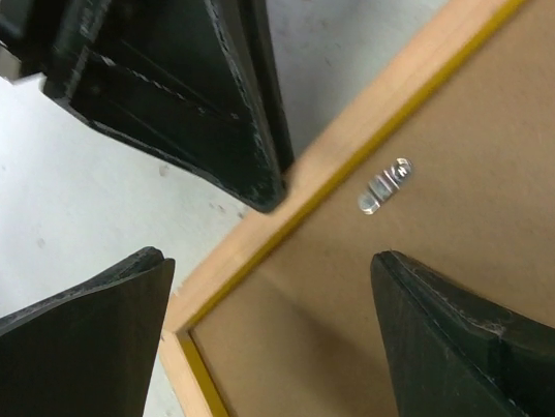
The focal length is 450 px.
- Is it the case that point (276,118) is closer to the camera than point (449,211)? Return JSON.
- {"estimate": false}
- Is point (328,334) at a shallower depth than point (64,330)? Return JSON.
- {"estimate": false}
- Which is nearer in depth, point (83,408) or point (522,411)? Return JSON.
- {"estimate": "point (522,411)"}
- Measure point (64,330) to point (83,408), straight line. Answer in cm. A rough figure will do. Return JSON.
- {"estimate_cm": 2}
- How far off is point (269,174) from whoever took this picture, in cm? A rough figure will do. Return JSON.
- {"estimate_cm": 16}
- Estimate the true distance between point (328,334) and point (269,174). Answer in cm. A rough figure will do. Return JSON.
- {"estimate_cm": 6}
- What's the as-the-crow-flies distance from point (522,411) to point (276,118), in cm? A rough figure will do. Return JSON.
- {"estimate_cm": 12}
